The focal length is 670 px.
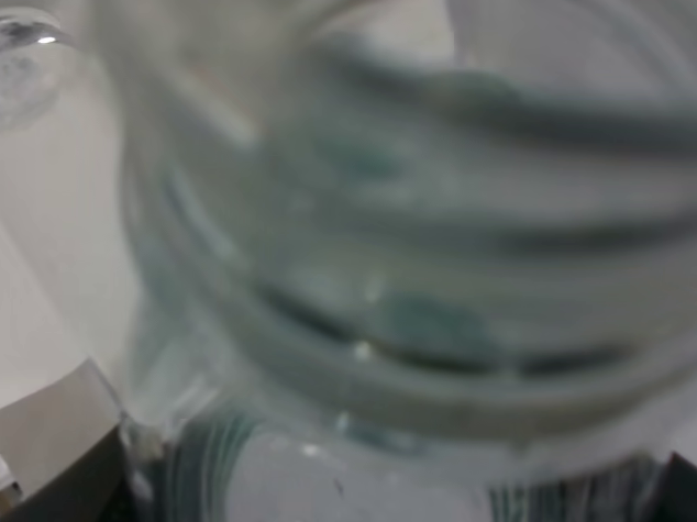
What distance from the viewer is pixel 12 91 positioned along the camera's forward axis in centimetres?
21.1

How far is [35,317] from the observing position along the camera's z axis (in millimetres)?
353

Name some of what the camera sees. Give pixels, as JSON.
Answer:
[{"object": "drink", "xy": [436, 271]}]

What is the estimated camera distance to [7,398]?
1.391ft

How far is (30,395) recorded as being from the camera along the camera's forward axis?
0.443 meters
